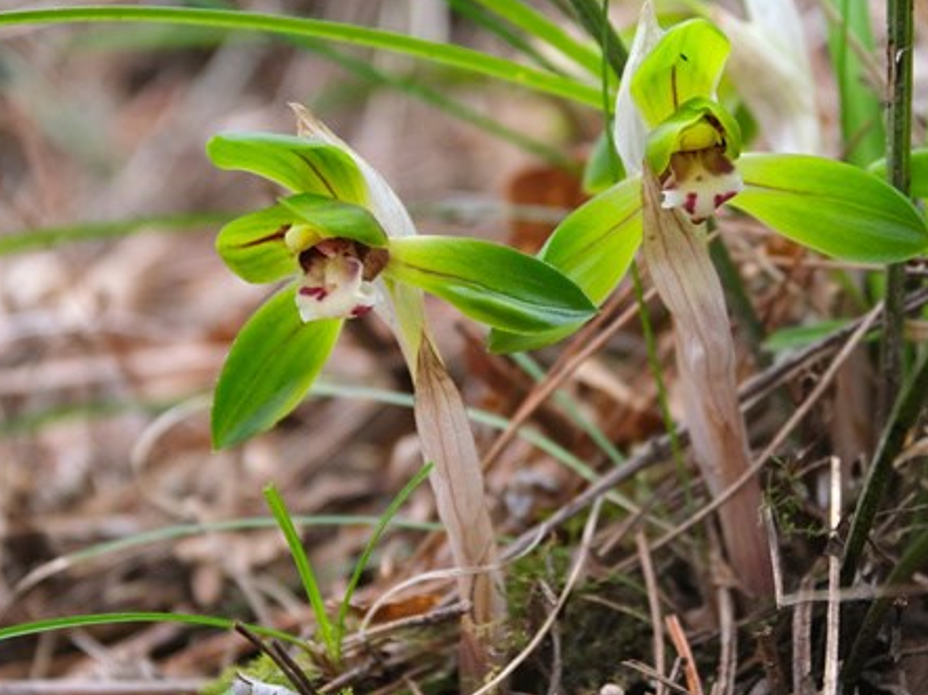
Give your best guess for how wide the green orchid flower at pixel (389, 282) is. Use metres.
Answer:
0.043 metres
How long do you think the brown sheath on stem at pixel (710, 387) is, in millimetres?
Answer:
close to 58 millimetres
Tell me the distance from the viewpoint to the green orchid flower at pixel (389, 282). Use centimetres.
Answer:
24.4 centimetres from the camera.
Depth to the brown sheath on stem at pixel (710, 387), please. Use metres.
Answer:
I'd say 0.254 metres.
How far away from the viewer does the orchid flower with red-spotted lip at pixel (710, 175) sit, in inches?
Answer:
9.3 inches, roughly.
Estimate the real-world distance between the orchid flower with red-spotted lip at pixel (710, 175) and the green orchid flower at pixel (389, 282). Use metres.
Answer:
They're about 0.043 metres apart.
